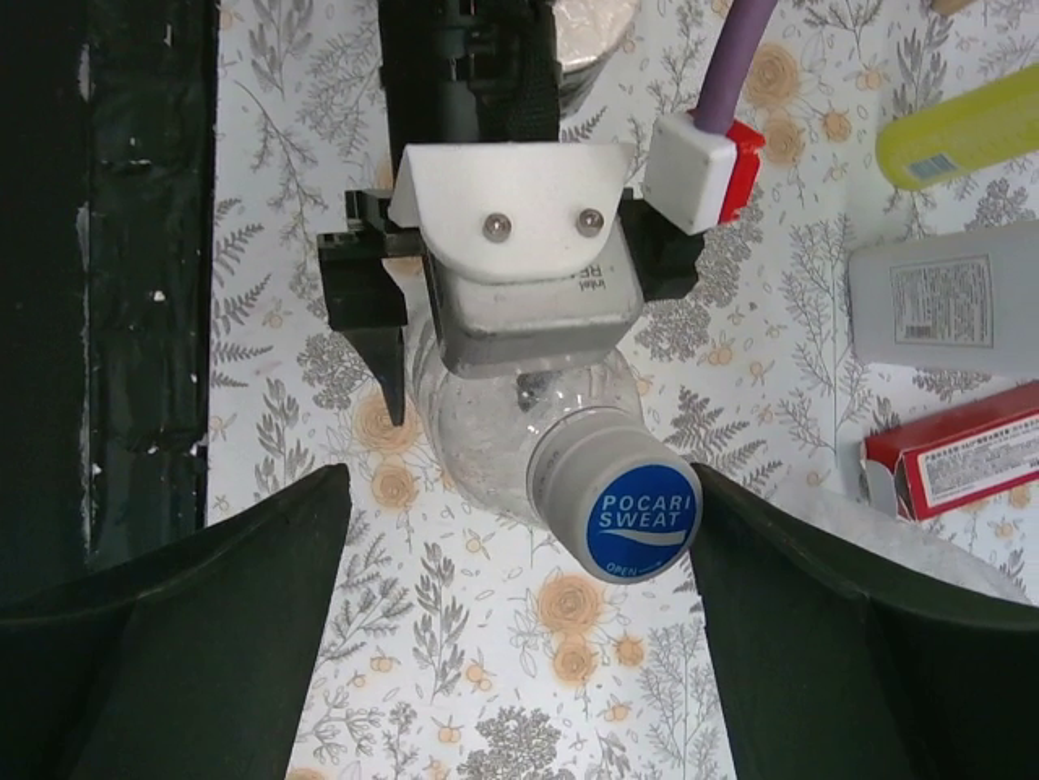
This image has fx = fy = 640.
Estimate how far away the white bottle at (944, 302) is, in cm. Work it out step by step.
Physical size ≈ 7.1 cm
Edge pixels: (944, 236), (944, 368)
Apparent size = 368 - 236 = 132 px
Depth = focal length × physical size / apparent size = 640 × 7.1 / 132 = 34.4 cm
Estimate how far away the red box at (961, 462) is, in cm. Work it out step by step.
Physical size ≈ 6.2 cm
Edge pixels: (943, 411), (974, 500)
Apparent size = √((974 - 943)² + (500 - 411)²) = 94 px
Depth = focal length × physical size / apparent size = 640 × 6.2 / 94 = 42.2 cm
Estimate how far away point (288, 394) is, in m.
0.392
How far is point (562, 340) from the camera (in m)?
0.134
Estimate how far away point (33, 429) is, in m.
0.378
